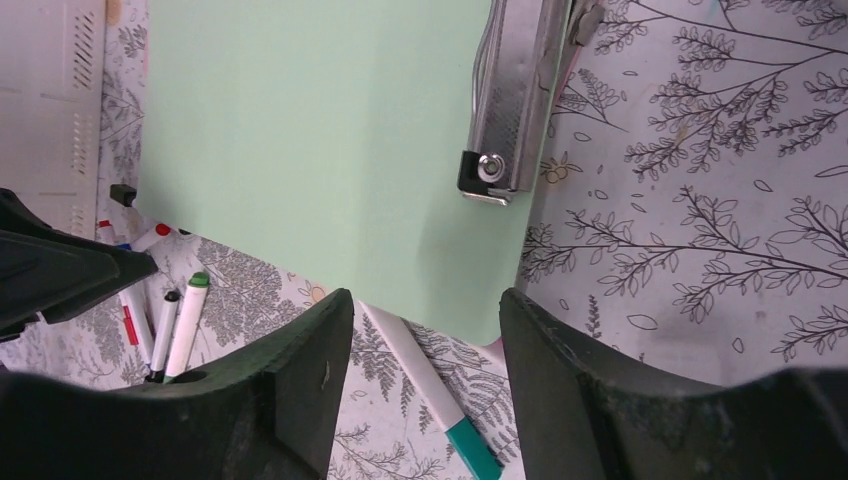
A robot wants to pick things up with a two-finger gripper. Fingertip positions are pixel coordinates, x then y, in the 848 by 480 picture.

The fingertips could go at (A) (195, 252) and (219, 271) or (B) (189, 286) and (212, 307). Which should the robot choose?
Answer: B

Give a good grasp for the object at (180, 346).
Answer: [[181, 290], [216, 322]]

